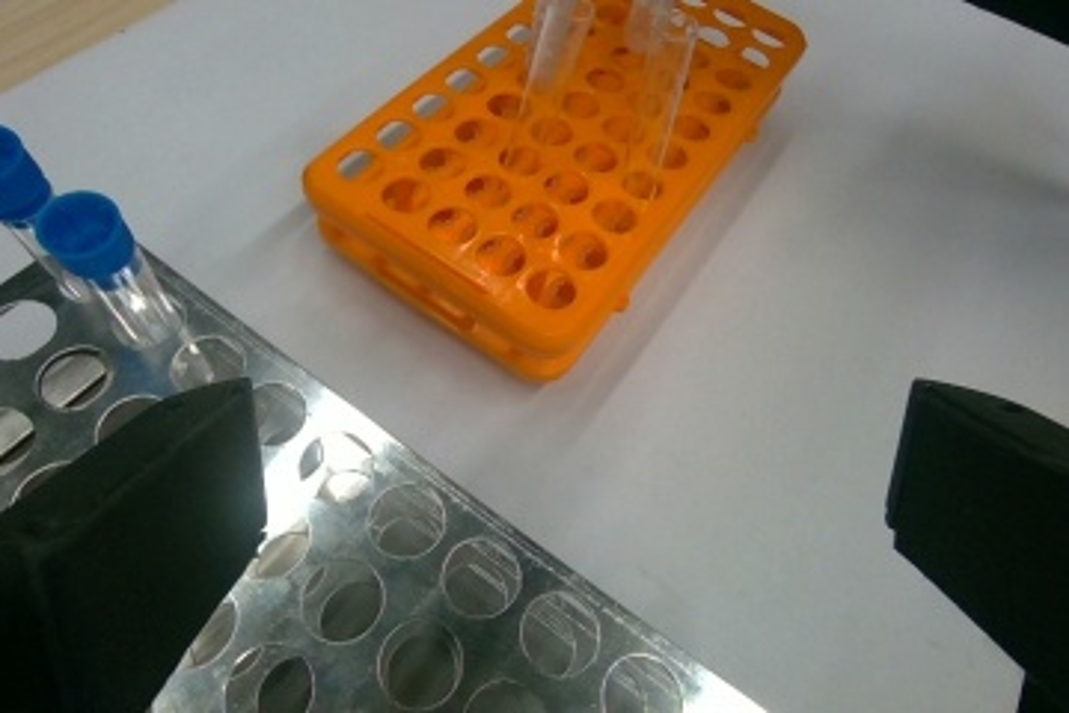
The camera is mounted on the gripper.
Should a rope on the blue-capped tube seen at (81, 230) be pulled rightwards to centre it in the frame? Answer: Yes.
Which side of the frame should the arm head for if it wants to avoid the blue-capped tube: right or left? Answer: Right.
